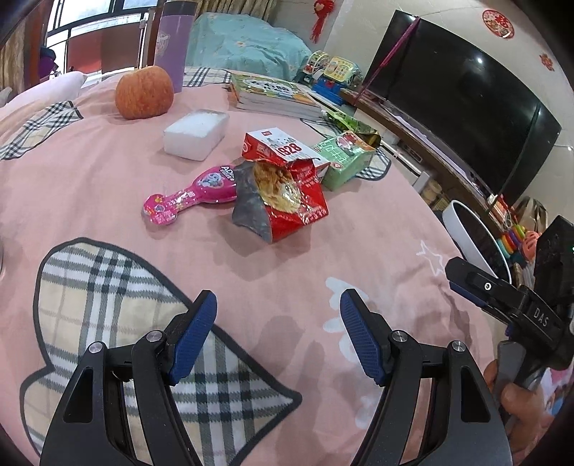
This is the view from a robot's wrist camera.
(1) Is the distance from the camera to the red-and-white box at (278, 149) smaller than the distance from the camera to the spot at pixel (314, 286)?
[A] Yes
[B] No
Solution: [B]
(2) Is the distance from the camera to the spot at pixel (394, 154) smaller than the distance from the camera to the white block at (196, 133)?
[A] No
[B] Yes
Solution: [A]
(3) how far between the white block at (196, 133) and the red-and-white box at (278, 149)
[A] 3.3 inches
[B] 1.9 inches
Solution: [A]
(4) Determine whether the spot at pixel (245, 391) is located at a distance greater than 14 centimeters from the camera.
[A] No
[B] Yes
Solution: [A]
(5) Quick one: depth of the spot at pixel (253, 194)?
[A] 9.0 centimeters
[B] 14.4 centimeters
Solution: [B]
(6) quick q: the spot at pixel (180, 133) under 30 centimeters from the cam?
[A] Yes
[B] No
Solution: [A]
